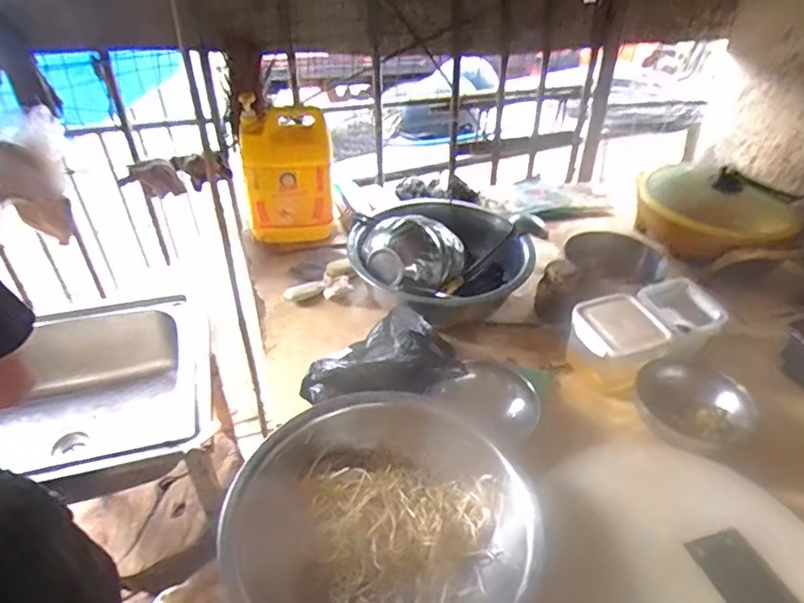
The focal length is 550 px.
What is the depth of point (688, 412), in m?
0.858
